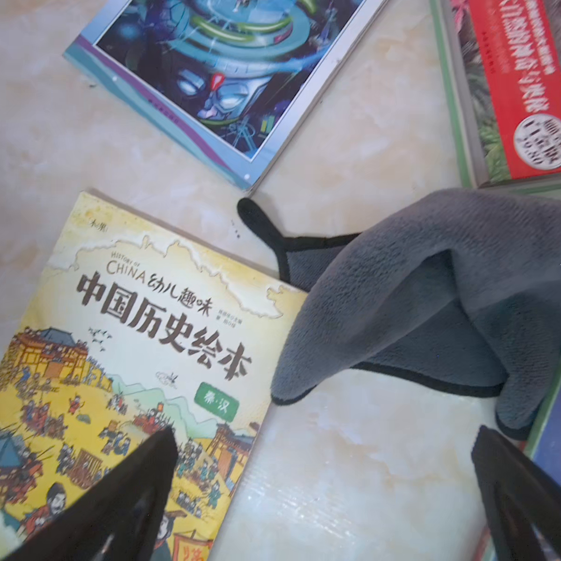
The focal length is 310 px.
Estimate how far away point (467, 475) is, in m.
0.21
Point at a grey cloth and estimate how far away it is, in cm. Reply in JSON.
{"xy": [449, 326], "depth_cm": 21.5}
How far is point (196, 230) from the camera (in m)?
0.23
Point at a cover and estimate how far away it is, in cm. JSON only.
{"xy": [222, 68], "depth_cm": 24.3}
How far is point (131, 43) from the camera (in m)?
0.25
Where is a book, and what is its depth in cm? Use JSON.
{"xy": [147, 341], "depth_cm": 22.6}
